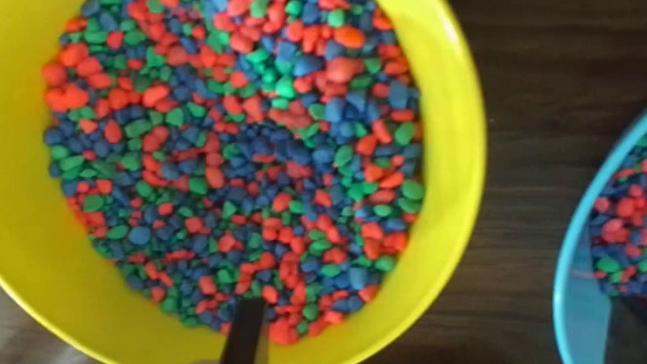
Prompt: Tell me the distance from the camera to the spot at pixel column 287, row 107.
A) 7.8 centimeters
B) 22.7 centimeters
C) 15.9 centimeters
D) 11.1 centimeters
Response: B)

Prompt: Work out how far the spot at pixel column 191, row 86 is from the camera's viewpoint.
A) 36.4 centimeters
B) 24.7 centimeters
Response: B)

Prompt: farther from camera: the spot at pixel column 620, row 289 than the spot at pixel column 328, row 42?
A) Yes
B) No
Response: A)

Prompt: Compute the depth of the spot at pixel column 638, row 3 in camera coordinates.
A) 6.1 centimeters
B) 11.9 centimeters
C) 23.0 centimeters
Response: C)

Prompt: Distance of the spot at pixel column 299, row 314 from camera < 30 centimeters?
A) No
B) Yes
Response: B)

